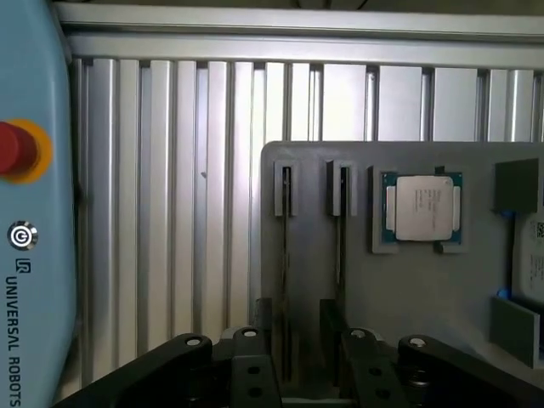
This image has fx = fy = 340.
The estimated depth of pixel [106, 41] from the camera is 0.234m.
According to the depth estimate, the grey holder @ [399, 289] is 0.232m from the camera.
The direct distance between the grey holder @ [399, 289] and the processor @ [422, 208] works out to 0.059m.
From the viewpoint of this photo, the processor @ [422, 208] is 0.217m away.
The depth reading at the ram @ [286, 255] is 0.219m.
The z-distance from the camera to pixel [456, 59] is 0.236m.
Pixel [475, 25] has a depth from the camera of 0.234m.
